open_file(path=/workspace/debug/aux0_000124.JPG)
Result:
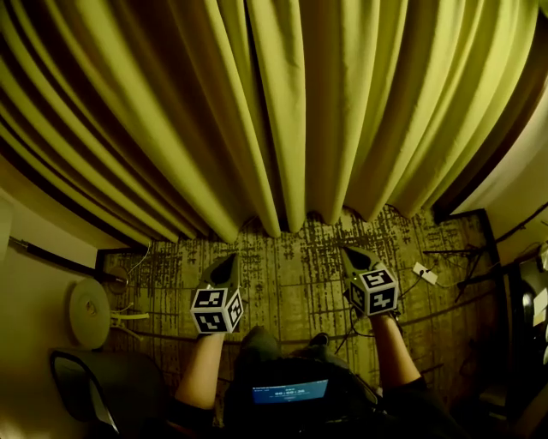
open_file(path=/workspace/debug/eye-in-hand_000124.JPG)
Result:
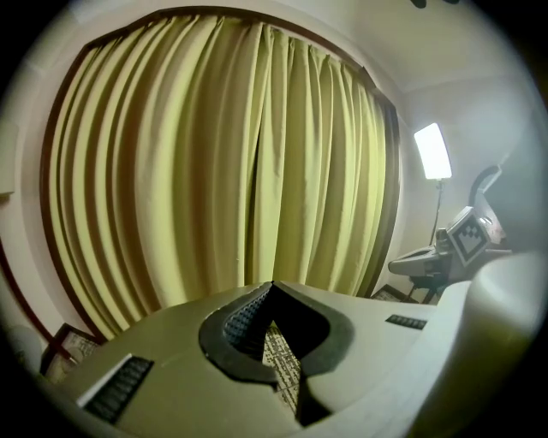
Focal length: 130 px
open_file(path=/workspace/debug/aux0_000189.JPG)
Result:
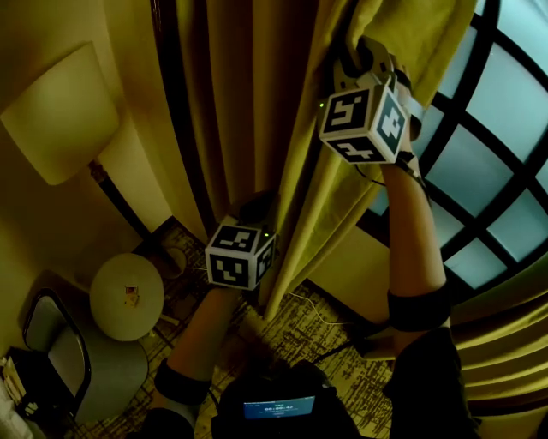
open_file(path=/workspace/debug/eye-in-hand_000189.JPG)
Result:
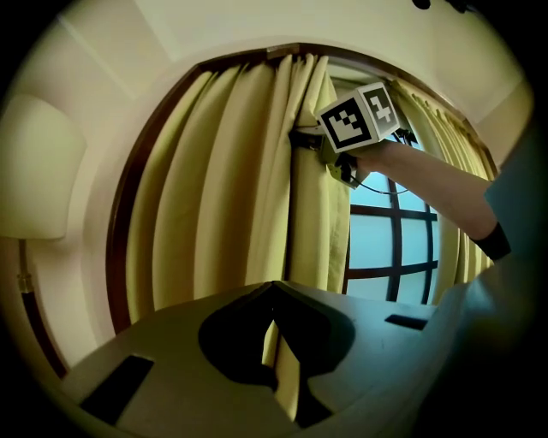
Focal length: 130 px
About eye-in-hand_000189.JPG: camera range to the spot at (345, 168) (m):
0.200
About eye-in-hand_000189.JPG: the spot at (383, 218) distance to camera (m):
0.470
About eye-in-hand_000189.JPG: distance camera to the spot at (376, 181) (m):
0.498
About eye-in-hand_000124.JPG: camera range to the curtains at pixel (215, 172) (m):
0.495
